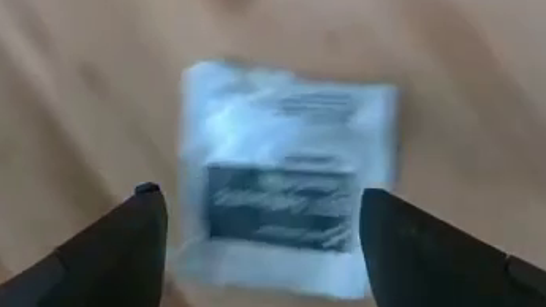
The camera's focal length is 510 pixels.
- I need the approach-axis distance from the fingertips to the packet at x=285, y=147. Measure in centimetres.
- Roughly 2 centimetres ahead of the tips.
